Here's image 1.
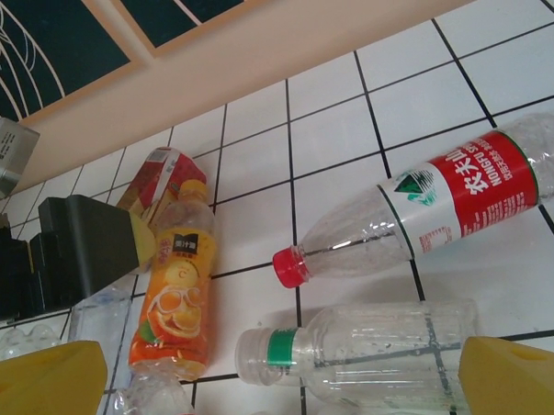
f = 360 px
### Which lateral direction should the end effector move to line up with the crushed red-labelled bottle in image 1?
right

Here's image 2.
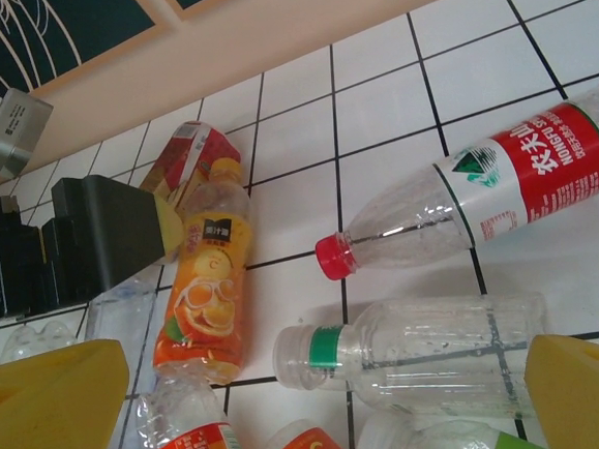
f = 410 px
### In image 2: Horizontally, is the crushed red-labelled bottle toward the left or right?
right

